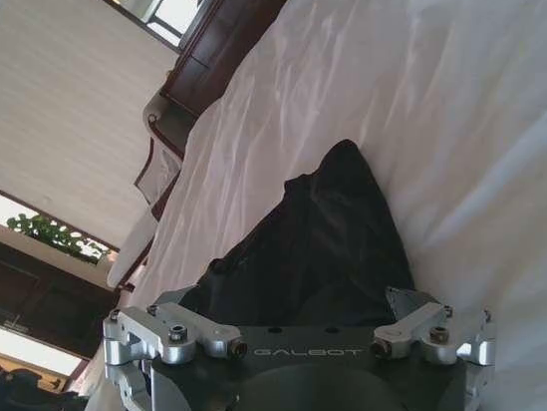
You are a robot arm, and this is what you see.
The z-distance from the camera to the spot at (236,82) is 132cm.
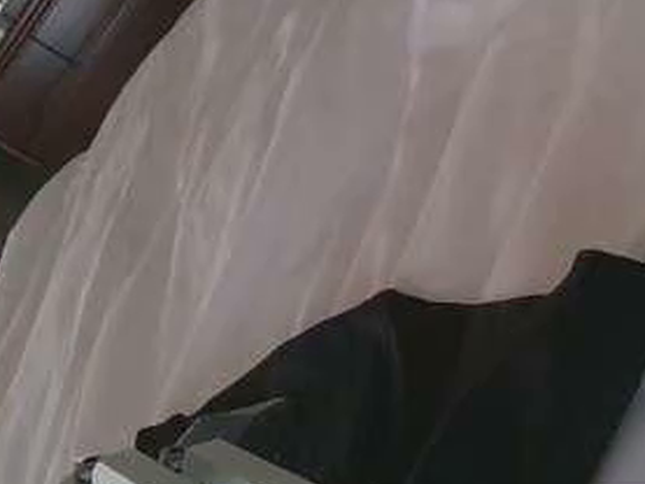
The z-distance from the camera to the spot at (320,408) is 36cm.
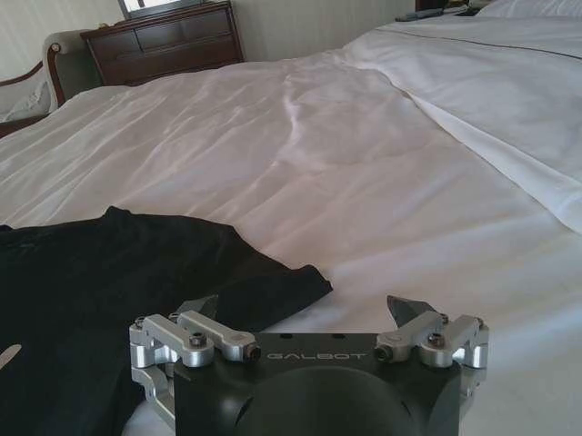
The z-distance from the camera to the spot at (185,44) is 264cm.
